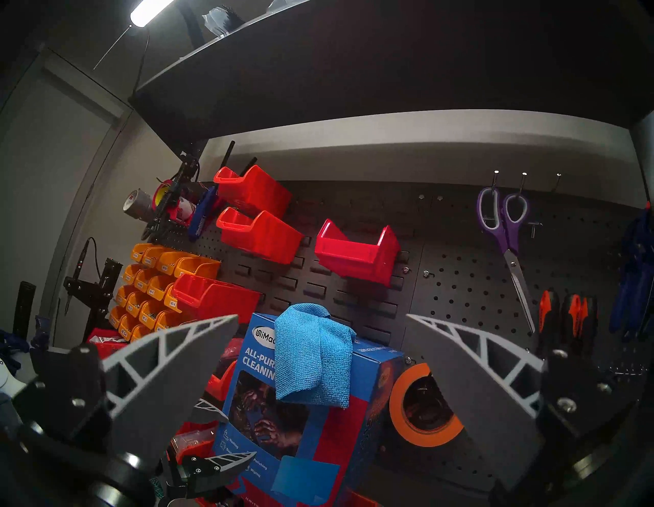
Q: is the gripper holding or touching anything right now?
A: Nothing that I can see, the jaws look open
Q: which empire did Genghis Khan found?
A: He founded the Mongol Empire in 1206.
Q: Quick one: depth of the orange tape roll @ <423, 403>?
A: About 345 mm.
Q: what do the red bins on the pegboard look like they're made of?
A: They look like they're made of molded plastic.
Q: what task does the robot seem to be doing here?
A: It looks like it's reaching in to pull a blue cloth from a box of cleaning cloths, or put one back.
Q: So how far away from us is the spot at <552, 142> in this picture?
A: About 489 mm.
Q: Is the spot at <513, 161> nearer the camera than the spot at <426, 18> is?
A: No.
